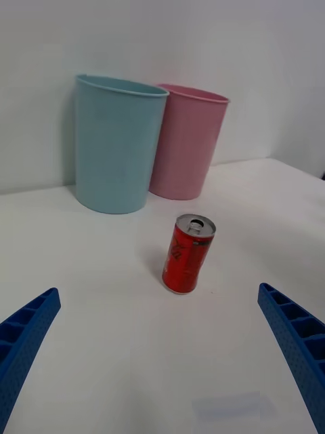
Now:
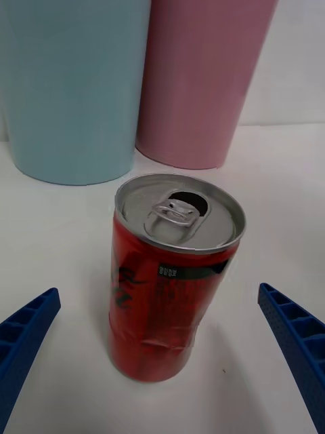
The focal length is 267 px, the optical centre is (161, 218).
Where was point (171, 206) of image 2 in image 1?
[192, 224]
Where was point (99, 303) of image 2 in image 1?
[153, 269]
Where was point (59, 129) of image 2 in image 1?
[113, 185]
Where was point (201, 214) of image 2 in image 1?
[202, 226]
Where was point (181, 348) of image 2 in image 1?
[195, 275]
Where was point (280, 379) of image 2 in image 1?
[232, 291]
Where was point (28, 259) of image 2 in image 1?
[112, 253]
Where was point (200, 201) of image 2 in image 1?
[201, 222]
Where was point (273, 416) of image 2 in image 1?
[229, 301]
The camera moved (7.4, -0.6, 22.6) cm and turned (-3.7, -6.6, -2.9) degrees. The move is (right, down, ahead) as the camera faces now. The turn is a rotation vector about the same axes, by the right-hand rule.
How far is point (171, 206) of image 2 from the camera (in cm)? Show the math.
Match in image 1: (192, 224)
Lens distortion: small
With the camera's turn undone = (192, 224) rotated by (3.7, 6.6, 2.9) degrees = (224, 209)
Parallax in x = 224 - 171 = 53 px
Pixels from centre = 224 - 161 = 63 px
Depth = (focal length * move right - pixels from centre * move ahead) / parallax = (267 * 7.4 - 63 * 22.6) / 53 = (1975.8 - 1423.8) / 53 = 552 / 53 = 10.4 cm
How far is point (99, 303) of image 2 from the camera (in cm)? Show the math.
Match in image 1: (153, 269)
Lens distortion: small
With the camera's turn undone = (153, 269) rotated by (3.7, 6.6, 2.9) degrees = (182, 252)
Parallax in x = 182 - 99 = 83 px
Pixels from centre = 182 - 161 = 21 px
Depth = (focal length * move right - pixels from centre * move ahead) / parallax = (267 * 7.4 - 21 * 22.6) / 83 = (1975.8 - 474.6) / 83 = 1501.2 / 83 = 18.1 cm
